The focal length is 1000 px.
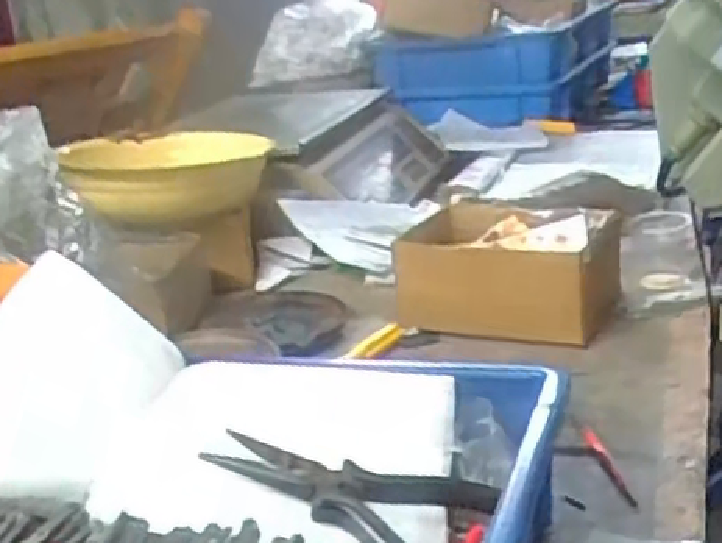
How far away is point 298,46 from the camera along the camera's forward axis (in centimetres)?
140.3

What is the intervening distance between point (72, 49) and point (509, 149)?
0.514m

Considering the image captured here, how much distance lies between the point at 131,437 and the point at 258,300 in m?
0.308

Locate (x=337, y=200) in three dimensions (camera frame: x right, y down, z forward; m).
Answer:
(-0.023, -0.069, 0.976)

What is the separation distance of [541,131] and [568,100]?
0.619 feet

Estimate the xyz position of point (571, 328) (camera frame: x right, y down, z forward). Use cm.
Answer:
(15.6, 4.2, 73.8)

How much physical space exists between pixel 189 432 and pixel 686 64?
0.322 metres

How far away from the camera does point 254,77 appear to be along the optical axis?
56.37 inches

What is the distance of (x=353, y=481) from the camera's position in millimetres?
478

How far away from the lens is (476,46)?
1.351 m

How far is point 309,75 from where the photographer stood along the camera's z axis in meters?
1.427

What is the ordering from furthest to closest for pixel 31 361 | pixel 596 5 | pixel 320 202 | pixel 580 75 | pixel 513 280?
pixel 596 5
pixel 580 75
pixel 320 202
pixel 513 280
pixel 31 361

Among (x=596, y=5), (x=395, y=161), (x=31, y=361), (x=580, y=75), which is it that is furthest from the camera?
(x=596, y=5)

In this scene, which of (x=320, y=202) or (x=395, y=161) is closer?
(x=320, y=202)

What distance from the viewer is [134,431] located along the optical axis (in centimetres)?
54.1

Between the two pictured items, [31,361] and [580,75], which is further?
[580,75]

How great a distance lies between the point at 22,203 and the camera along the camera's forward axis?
73.2 centimetres

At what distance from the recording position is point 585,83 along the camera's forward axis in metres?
1.428

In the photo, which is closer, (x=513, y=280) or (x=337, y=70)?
(x=513, y=280)

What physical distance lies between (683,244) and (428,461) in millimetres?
436

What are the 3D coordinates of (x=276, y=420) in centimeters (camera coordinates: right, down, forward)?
(-4.5, 8.0, 53.3)

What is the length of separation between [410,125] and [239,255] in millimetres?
428

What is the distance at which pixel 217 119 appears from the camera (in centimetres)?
129.3
